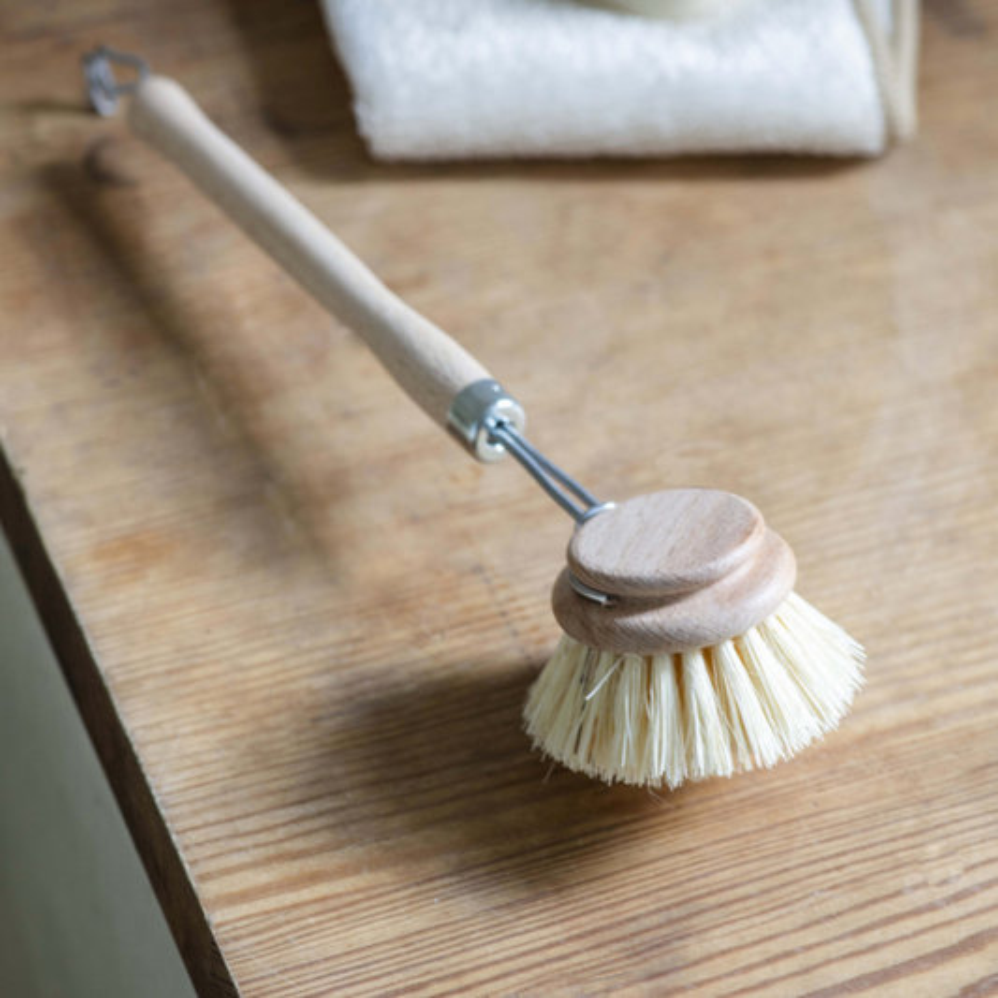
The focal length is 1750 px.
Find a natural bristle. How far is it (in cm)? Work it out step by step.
Pixel: (697, 703)
Opposite edges: (528, 733), (858, 673)
Span in pixels = sqrt((858 - 528)^2 + (733 - 673)^2) = 335 px
Actual span ≈ 5.8 cm
Distance = focal length * actual span / span in pixels = 1750 * 5.8 / 335 = 30.3 cm
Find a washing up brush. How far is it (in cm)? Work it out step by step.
Pixel: (630, 572)
Opposite edges: (107, 49), (792, 751)
Span in pixels = sqrt((792 - 107)^2 + (751 - 49)^2) = 981 px
Actual span ≈ 16.9 cm
Distance = focal length * actual span / span in pixels = 1750 * 16.9 / 981 = 30.1 cm
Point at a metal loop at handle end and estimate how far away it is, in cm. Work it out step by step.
Pixel: (107, 79)
Opposite edges: (94, 109), (126, 53)
Span in pixels = sqrt((126 - 94)^2 + (109 - 53)^2) = 64 px
Actual span ≈ 1.8 cm
Distance = focal length * actual span / span in pixels = 1750 * 1.8 / 64 = 49.2 cm
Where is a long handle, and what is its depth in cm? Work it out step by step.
Pixel: (324, 264)
Opposite edges: (137, 85), (500, 448)
Span in pixels = sqrt((500 - 137)^2 + (448 - 85)^2) = 513 px
Actual span ≈ 11.2 cm
Distance = focal length * actual span / span in pixels = 1750 * 11.2 / 513 = 38.2 cm
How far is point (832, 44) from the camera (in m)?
0.458
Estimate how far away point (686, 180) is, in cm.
46.2
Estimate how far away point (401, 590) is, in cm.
35.4
